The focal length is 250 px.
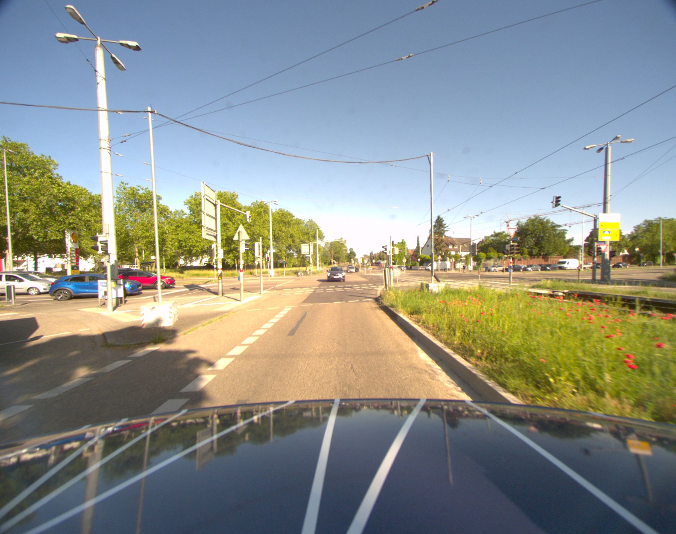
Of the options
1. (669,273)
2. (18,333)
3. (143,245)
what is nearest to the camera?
(18,333)

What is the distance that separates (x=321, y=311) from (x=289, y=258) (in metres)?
68.8

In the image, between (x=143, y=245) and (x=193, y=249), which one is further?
(x=193, y=249)

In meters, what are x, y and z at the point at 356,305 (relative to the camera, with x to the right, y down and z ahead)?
(0.79, 1.68, 11.14)

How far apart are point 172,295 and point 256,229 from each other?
36.0 meters

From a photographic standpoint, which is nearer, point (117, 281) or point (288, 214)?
point (117, 281)

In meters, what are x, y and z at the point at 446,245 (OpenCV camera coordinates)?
(31.45, -6.03, 74.15)

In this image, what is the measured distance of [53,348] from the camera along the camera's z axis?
5990 mm

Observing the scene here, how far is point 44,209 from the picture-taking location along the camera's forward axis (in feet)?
98.5

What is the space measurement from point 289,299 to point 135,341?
25.6 feet

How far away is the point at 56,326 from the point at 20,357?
4.09 metres

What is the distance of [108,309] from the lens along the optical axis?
32.8 ft

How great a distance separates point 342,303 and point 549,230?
81.3m

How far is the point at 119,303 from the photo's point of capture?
12.3m

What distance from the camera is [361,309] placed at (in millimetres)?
10047

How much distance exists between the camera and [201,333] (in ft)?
23.0

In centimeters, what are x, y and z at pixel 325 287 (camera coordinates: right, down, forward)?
(-97, 162, 2000)

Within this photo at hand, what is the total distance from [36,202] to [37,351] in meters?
37.3

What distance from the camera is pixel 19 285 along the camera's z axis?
55.2ft

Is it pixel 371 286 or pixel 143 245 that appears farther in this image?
pixel 143 245

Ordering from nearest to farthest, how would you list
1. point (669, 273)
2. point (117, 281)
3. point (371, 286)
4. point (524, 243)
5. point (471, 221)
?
point (117, 281)
point (371, 286)
point (669, 273)
point (471, 221)
point (524, 243)

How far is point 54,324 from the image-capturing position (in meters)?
8.85

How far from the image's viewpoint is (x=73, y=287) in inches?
585
